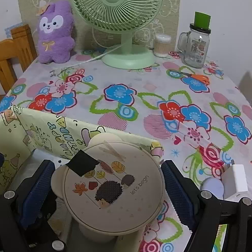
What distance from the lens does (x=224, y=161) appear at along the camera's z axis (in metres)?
0.24

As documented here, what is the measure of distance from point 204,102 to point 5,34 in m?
0.75

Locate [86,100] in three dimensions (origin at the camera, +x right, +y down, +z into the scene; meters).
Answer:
(-0.085, -0.055, 0.328)

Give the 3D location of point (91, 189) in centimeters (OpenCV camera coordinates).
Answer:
(-2.2, 4.4, 9.9)

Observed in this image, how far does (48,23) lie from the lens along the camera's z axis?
37.7 cm

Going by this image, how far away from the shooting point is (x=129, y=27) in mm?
330

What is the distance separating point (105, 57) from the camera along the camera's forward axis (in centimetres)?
45.3

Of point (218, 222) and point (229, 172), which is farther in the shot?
point (229, 172)

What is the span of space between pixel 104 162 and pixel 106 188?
2.0 cm

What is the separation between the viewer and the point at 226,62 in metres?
0.59

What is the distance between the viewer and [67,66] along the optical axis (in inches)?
17.53

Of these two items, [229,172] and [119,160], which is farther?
[229,172]

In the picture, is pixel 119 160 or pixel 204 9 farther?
pixel 204 9

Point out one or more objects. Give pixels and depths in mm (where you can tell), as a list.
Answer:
- purple plush (55, 32): 388 mm
- floral tablecloth (134, 103): 327 mm
- white plug adapter (236, 180): 178 mm
- cotton swab tub (161, 44): 472 mm
- glass jar (197, 47)

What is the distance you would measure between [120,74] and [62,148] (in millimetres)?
287

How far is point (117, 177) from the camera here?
4.20 inches

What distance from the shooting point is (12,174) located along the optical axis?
0.18 m

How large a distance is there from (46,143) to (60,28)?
0.39 meters
